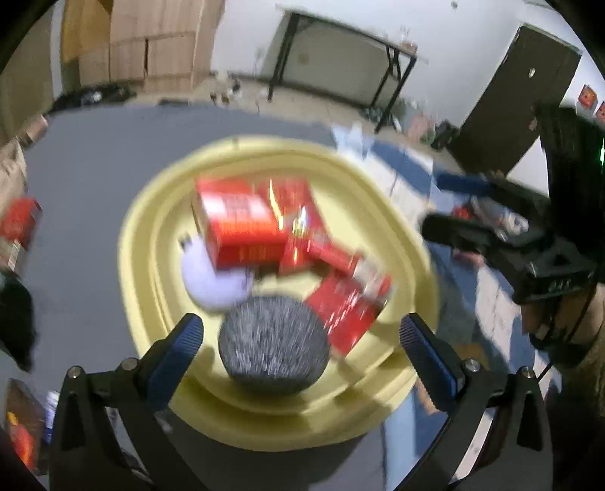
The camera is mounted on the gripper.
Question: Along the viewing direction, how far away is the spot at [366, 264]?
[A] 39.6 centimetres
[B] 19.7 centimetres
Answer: B

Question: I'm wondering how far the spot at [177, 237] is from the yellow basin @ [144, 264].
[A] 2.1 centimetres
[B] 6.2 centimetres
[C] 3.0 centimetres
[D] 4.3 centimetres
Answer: D

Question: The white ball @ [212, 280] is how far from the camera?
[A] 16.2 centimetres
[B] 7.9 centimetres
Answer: A

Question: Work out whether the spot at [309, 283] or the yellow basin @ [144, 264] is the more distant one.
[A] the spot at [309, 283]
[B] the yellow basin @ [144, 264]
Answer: A

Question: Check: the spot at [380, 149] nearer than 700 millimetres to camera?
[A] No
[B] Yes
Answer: B

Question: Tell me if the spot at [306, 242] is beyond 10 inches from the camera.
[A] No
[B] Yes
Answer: A

